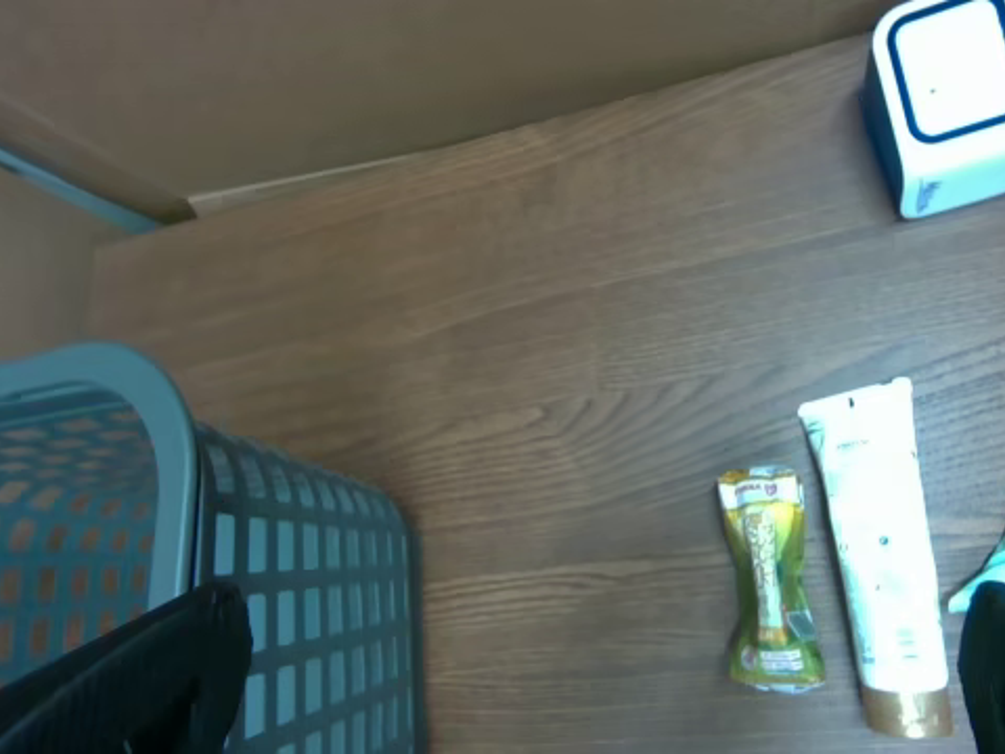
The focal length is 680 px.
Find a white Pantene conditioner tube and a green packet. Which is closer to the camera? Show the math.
White Pantene conditioner tube: at (857, 422), depth: about 44.5 cm
Green packet: at (773, 652), depth: about 39.5 cm
Depths: 39.5 < 44.5
Answer: green packet
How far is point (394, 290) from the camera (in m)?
0.600
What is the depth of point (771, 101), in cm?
54.8
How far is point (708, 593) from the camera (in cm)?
47.4
